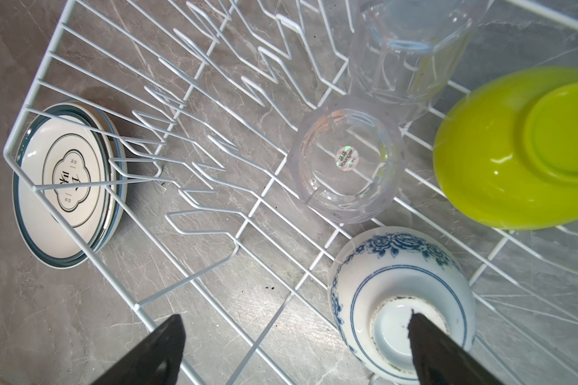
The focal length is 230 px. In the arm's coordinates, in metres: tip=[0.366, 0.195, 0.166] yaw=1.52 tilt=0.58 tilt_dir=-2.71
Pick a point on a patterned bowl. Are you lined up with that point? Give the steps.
Patterned bowl: at (399, 276)
Spot straight below the gripper: (332, 257)
Gap right in the picture ≈ 0.052 m
Gap up in the picture ≈ 0.001 m
Picture right, in the arm's axes = (cos(yaw), sin(yaw)) = (cos(1.52), sin(1.52)) = (0.051, 0.999)
Picture up, in the arm's axes = (-sin(yaw), cos(yaw)) = (-0.999, 0.051)
Move = gap right × picture right + gap up × picture up = 0.052 × (0.051, 0.999) + 0.001 × (-0.999, 0.051) = (0.002, 0.052) m
Target = tip + move = (0.366, 0.195) + (0.002, 0.052) = (0.368, 0.247) m
Length of the move = √(0.002² + 0.052²) = 0.052 m
Lined up (within 0.02 m)? 0.052 ≥ 0.02, so no
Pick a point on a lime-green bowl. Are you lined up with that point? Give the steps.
Lime-green bowl: at (532, 139)
Spot straight below the gripper: (332, 257)
Gap right in the picture ≈ 0.122 m
Gap up in the picture ≈ 0.082 m
Picture right, in the arm's axes = (cos(yaw), sin(yaw)) = (cos(1.52), sin(1.52)) = (0.051, 0.999)
Picture up, in the arm's axes = (-sin(yaw), cos(yaw)) = (-0.999, 0.051)
Move = gap right × picture right + gap up × picture up = 0.122 × (0.051, 0.999) + 0.082 × (-0.999, 0.051) = (-0.076, 0.126) m
Target = tip + move = (0.366, 0.195) + (-0.076, 0.126) = (0.290, 0.321) m
Length of the move = √((-0.076)² + 0.126²) = 0.147 m
Lined up (within 0.02 m)? 0.147 ≥ 0.02, so no
